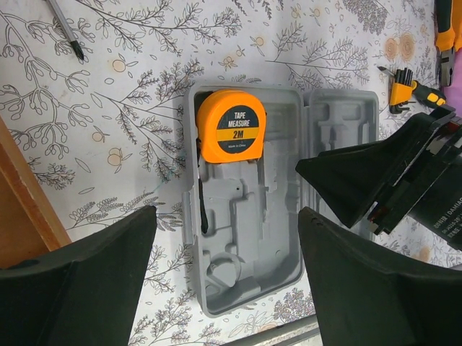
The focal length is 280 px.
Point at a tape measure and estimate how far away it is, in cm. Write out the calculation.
Location: (232, 115)
Opposite edges: (227, 89), (235, 160)
Size in the image = √((235 − 227)² + (160 − 89)²) = 71 px
True size ≈ 5.7 cm
Depth = focal length × true size / size in the image = 280 × 5.7 / 71 = 22.5 cm
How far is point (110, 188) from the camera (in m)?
0.211
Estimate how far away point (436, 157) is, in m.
0.176
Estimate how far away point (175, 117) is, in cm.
23.1
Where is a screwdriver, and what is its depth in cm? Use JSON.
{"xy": [432, 97], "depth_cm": 41.0}
